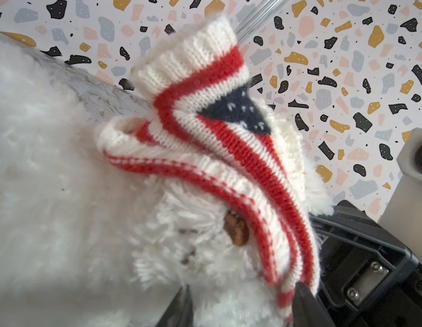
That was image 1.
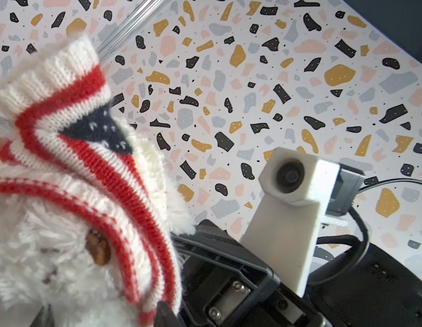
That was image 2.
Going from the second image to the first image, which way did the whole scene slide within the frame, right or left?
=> Right
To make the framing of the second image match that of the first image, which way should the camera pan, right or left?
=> Left
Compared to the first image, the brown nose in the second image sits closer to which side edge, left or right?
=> Left
